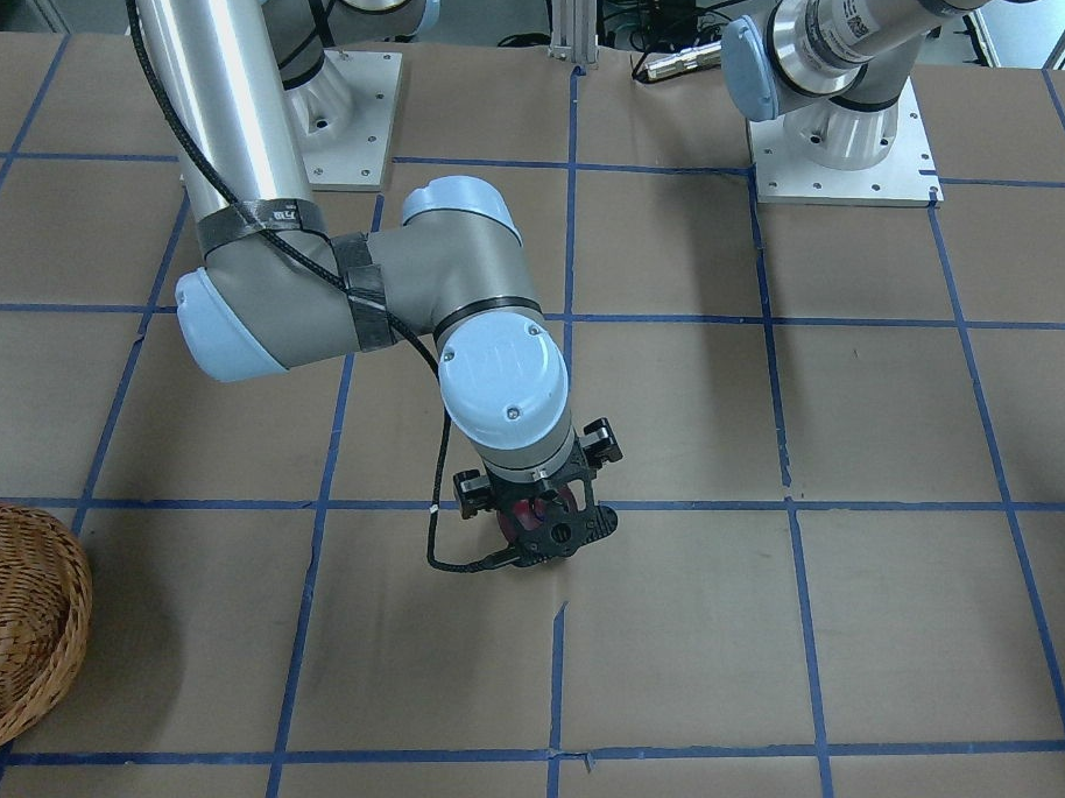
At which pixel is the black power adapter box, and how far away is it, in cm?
(668, 15), 223.9 cm
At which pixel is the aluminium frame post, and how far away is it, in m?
(573, 25), 1.145 m
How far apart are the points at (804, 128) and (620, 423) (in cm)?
49.4
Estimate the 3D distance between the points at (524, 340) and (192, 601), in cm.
52.1
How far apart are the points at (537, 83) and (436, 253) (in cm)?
71.8
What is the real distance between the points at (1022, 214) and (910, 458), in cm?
42.1
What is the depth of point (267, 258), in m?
0.509
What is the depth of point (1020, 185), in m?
1.110
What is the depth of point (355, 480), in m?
0.859
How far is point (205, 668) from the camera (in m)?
0.756
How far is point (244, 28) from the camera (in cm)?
52.3
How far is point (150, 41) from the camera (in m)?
0.521
